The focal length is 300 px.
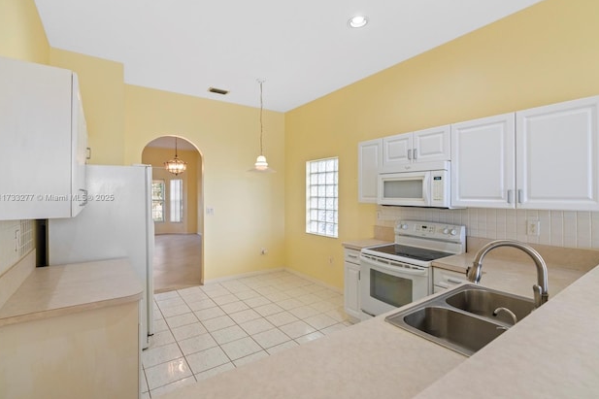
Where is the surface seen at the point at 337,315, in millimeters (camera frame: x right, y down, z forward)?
(455, 1386, 3555)

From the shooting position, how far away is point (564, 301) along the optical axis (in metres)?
1.07

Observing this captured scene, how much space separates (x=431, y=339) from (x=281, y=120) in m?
4.95

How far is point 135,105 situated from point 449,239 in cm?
432

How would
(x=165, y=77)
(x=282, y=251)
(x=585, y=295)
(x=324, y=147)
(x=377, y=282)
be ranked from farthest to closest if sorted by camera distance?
(x=282, y=251)
(x=324, y=147)
(x=165, y=77)
(x=377, y=282)
(x=585, y=295)

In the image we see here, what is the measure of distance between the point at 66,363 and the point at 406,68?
151 inches

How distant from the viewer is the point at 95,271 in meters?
2.28

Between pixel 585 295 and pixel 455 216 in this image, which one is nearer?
pixel 585 295

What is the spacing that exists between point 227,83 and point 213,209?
1960mm

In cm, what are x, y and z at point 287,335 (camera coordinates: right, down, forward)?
(-12, 141, 308)

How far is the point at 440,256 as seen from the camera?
9.02 feet

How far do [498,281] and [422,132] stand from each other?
146cm

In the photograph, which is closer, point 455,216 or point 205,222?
point 455,216

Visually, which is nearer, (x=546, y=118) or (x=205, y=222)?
(x=546, y=118)

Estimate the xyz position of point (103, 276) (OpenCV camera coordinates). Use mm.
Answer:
(-1421, 556, 2150)

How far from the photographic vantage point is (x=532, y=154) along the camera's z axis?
2085 millimetres

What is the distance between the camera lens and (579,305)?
3.38ft

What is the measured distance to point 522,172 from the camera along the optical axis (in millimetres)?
2131

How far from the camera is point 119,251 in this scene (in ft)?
8.96

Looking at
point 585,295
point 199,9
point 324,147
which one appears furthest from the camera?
point 324,147

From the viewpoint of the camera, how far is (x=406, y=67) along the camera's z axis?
11.0ft

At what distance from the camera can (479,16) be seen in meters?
2.53

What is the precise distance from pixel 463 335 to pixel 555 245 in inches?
59.5
